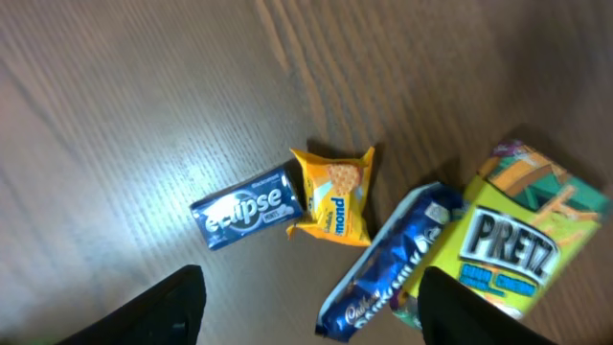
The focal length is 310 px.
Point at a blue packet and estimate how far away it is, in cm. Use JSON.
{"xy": [433, 204], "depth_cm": 21.5}
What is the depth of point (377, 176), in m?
0.24
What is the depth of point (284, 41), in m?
0.23
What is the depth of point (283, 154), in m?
0.24
